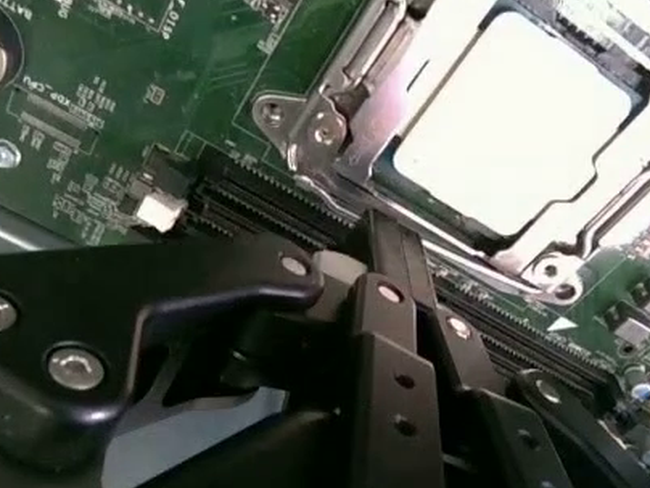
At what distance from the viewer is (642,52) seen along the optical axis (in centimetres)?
13.6

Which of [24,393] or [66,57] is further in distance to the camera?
[66,57]

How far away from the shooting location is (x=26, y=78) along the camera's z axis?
15.3 centimetres

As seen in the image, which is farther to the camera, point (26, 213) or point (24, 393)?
point (26, 213)

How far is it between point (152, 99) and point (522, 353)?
0.125 metres

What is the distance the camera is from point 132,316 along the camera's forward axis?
83 millimetres

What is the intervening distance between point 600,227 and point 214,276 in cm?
10.7

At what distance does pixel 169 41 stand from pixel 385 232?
0.065 m

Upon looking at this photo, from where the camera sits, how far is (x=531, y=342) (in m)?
0.185

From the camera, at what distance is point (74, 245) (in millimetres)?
179

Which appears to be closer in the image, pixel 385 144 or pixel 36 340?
pixel 36 340

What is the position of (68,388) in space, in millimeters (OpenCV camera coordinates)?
(-28, 16, 68)

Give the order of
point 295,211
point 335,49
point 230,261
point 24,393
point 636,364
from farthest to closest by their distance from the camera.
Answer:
point 636,364 > point 295,211 > point 335,49 > point 230,261 > point 24,393

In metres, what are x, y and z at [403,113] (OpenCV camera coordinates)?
(0.017, -0.029, 0.145)

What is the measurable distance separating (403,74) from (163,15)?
54mm

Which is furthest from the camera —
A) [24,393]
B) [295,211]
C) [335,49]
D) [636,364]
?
[636,364]

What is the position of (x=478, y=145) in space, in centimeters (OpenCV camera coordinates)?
(3.5, -2.2, 14.8)

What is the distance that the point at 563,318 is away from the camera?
18.3 cm

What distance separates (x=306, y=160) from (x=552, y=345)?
0.306 ft

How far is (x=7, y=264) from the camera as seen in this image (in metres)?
0.082

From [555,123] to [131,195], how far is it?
10.6 centimetres

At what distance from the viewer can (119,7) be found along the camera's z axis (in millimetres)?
144

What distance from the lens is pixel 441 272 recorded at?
0.579ft
